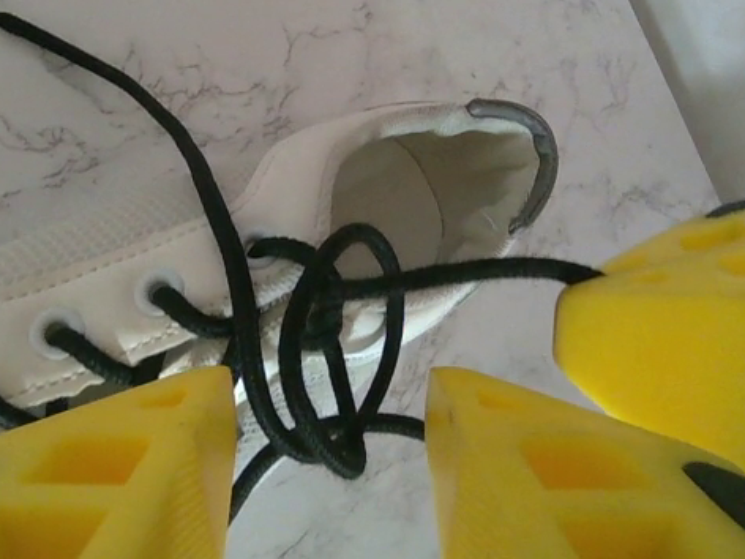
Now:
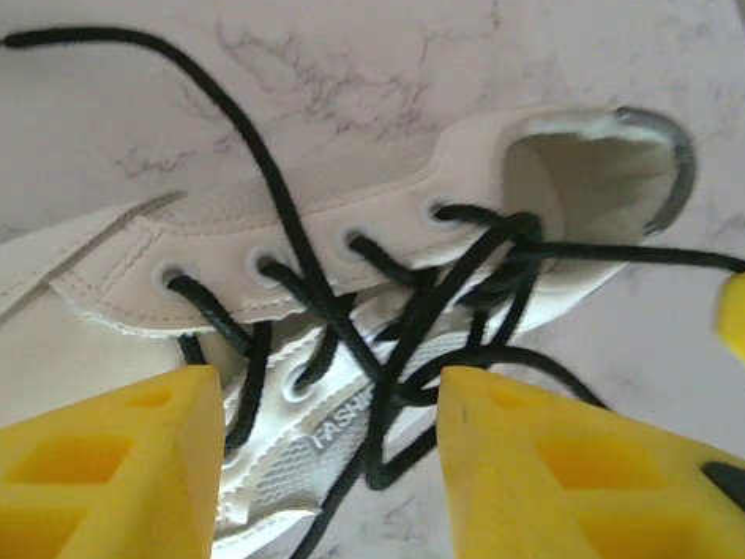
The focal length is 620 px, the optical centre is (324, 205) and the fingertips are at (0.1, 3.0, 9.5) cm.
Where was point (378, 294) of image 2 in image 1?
[188, 351]
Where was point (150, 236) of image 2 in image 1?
out of view
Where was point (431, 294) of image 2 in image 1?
[251, 343]
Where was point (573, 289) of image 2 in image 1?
[431, 305]
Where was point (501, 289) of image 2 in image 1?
[319, 332]
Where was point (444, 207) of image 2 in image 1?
[258, 242]
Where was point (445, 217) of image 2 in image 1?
[258, 253]
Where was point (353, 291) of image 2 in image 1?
[159, 351]
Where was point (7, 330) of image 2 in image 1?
out of view
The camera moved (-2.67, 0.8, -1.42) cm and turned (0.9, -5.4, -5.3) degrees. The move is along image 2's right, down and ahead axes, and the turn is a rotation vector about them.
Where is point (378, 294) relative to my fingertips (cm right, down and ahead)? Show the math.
In image 1: (188, 351)
Lens distortion: small
Without the rotation = (188, 351) rotated by (-0.9, 5.4, 5.3) degrees = (235, 348)
Parallax in x = 235 - 378 = -143 px
Pixels from centre = 235 - 324 = -89 px
Depth = (focal length × move right - pixels from centre × move ahead) / parallax = (620 × (-2.67) - (-89) × (-1.42)) / (-143) = (-1655.4 - 126.38) / (-143) = -1781.78 / (-143) = 12.5 cm
Right of the camera = (x - centre x) × depth / focal length = (378 - 324) × 12.5 / 620 = 1.1 cm
Down from the camera = (y - centre y) × depth / focal length = (294 - 205) × 12.5 / 620 = 1.8 cm
From the fingertips = (right, down, depth) - fingertips = (1.1, 1.8, 12.5) - (0.1, 3.0, 9.5) = (1.0, -1.2, 3.0) cm
Is that point where the fingertips would close? no
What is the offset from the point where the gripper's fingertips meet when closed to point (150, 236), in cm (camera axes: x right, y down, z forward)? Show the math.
In image 1: out of view, so can't triangulate
Depth ≈ 12.3 cm
Right of the camera = (x - centre x) × depth / focal length = (150 - 324) × 12.3 / 620 = -3.5 cm
Down from the camera = (y - centre y) × depth / focal length = (236 - 205) × 12.3 / 620 = 0.6 cm
From the fingertips = (right, down, depth) - fingertips = (-3.5, 0.6, 12.3) - (0.1, 3.0, 9.5) = (-3.6, -2.4, 2.8) cm
Is that point where the fingertips would close? no
